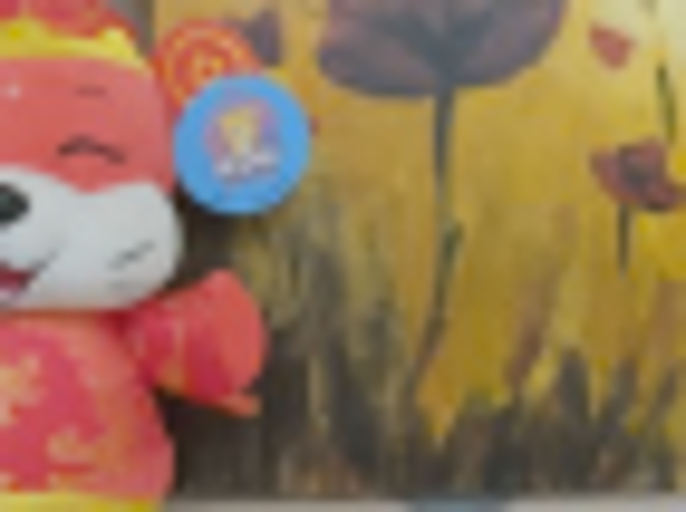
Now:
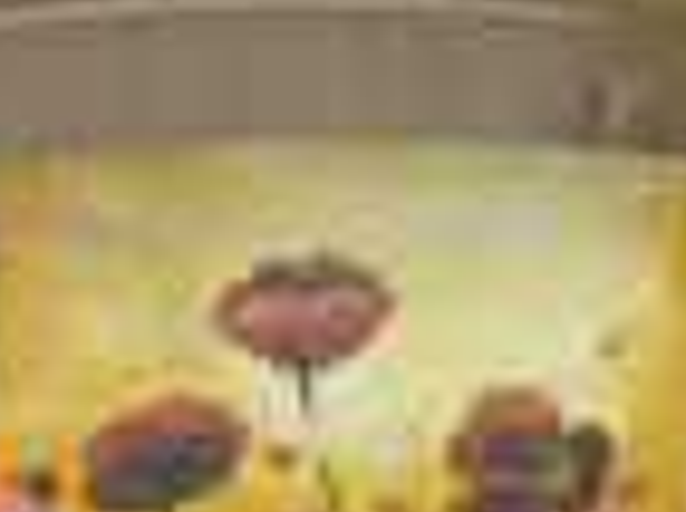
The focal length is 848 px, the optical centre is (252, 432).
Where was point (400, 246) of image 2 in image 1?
out of view
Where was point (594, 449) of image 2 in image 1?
out of view
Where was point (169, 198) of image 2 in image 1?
out of view
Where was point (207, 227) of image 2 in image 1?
out of view
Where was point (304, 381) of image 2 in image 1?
out of view
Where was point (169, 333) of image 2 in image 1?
out of view
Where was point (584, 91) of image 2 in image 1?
out of view
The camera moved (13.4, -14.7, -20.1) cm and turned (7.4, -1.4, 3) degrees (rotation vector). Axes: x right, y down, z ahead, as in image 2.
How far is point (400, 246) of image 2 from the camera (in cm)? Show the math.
Match in image 1: out of view, so can't triangulate
Depth by eye: about 50.4 cm
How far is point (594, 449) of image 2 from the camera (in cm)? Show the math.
Match in image 1: out of view, so can't triangulate
Depth by eye: about 53.1 cm
